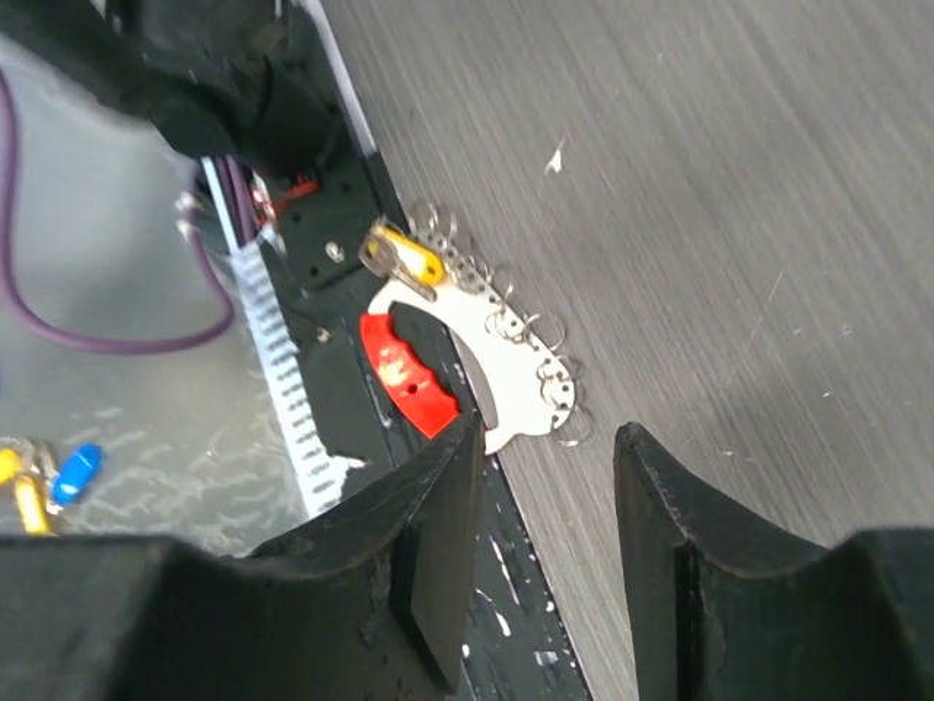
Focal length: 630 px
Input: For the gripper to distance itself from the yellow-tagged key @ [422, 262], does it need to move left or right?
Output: Right.
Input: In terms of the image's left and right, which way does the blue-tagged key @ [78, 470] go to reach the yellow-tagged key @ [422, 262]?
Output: Right.
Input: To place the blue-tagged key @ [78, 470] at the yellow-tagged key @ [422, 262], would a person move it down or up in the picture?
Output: Up.
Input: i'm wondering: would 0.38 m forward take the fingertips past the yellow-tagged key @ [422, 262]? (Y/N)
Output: Y.
